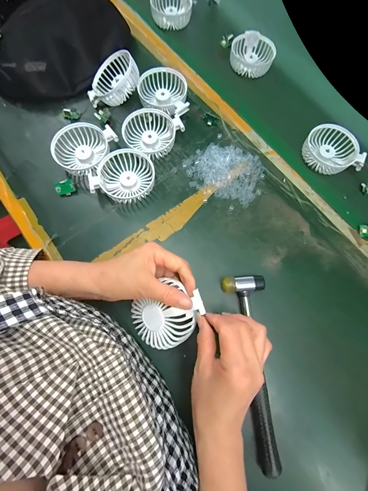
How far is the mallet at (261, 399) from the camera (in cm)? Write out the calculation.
Opposite edges: (244, 276), (263, 474)
Real size ≈ 27.4 cm
Apparent size = sqrt((263 - 244)^2 + (474 - 276)^2) = 199 px
Focal length ≈ 220 px
Depth = focal length * real size / apparent size = 220 * 27.4 / 199 = 30.3 cm
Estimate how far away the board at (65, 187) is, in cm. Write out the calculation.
Opposite edges: (56, 192), (74, 184)
Real size ≈ 3.3 cm
Apparent size = sqrt((74 - 56)^2 + (192 - 184)^2) = 20 px
Depth = focal length * real size / apparent size = 220 * 3.3 / 20 = 36.3 cm
